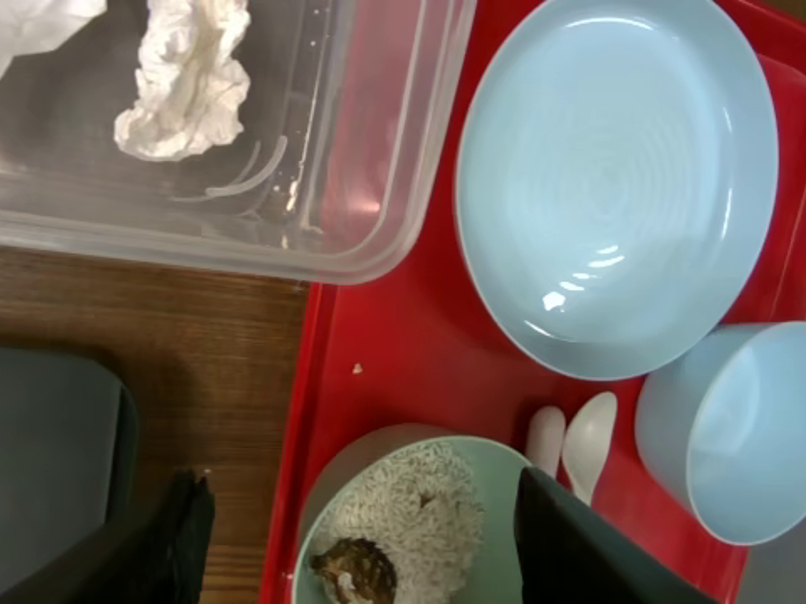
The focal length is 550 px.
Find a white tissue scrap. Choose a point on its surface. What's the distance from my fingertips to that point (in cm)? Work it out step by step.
Where the fingertips would meet: pixel (358, 497), depth ≈ 9.5 cm
White tissue scrap: pixel (182, 119), depth ≈ 18.7 cm
Ahead = object depth - fingertip depth = 18.7 - 9.5 = 9.2 cm
Right of the fingertips ≈ -6.1 cm
Down from the fingertips ≈ -9.7 cm
Straight-line distance = √(ahead² + right² + down²) = √(9.2² + (-6.1)² + (-9.7)²) = 14.7 cm
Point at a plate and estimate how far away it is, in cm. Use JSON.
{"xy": [618, 166], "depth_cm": 26.7}
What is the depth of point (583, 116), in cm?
25.6
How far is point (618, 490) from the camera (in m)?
0.307
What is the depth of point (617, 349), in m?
0.278
